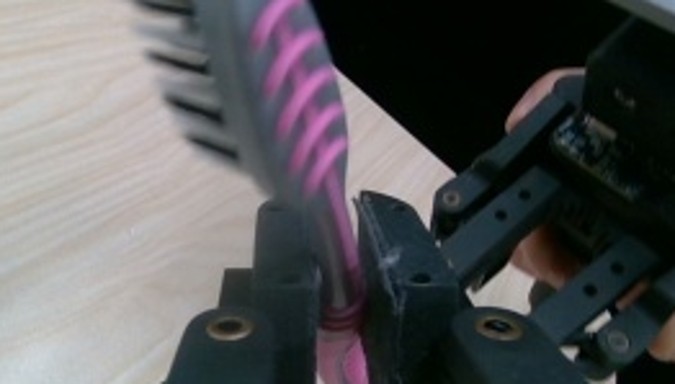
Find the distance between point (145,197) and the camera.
0.275 meters

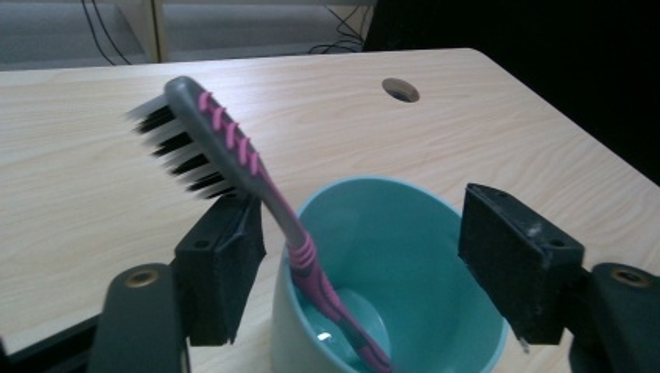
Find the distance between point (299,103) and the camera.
0.342 meters

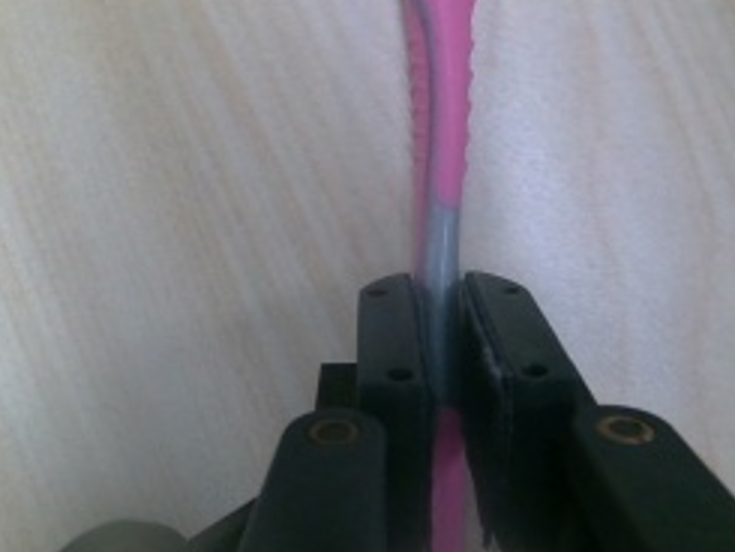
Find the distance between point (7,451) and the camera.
0.120 meters

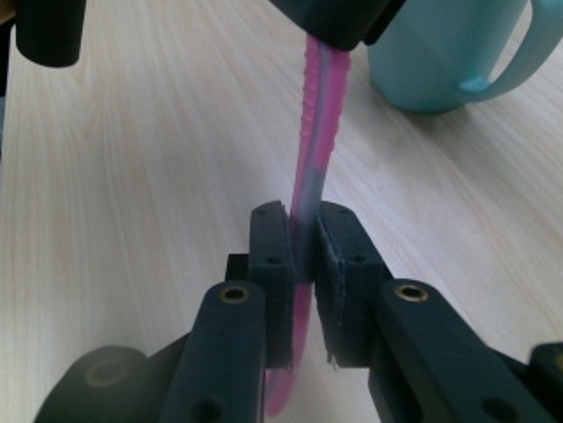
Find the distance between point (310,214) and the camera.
0.092 meters

